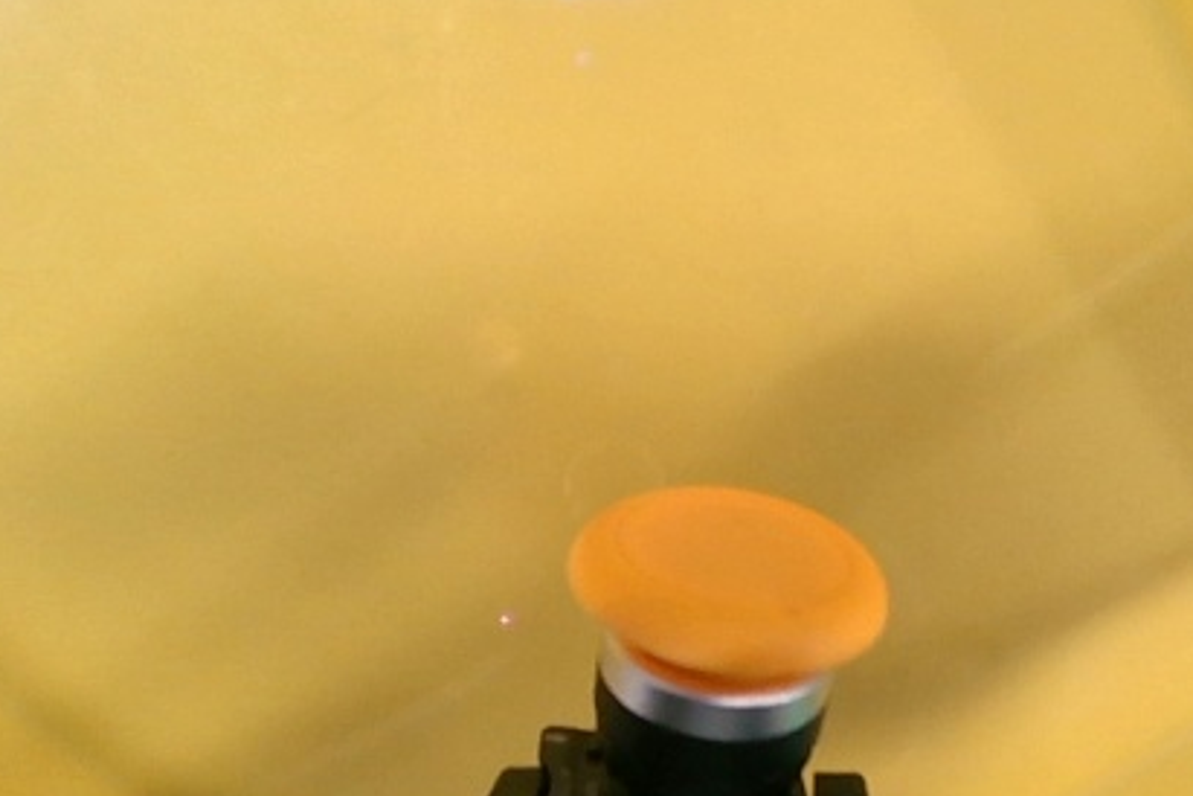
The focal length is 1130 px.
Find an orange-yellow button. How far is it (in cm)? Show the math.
Pixel: (727, 588)
Opposite edges: (573, 588), (883, 588)
Size in pixels = 883 − 573 = 310 px
Physical size ≈ 3.6 cm
Distance = focal length × physical size / size in pixels = 1130 × 3.6 / 310 = 13.1 cm
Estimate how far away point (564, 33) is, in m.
0.155
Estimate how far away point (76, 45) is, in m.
0.149
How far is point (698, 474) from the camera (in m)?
0.186
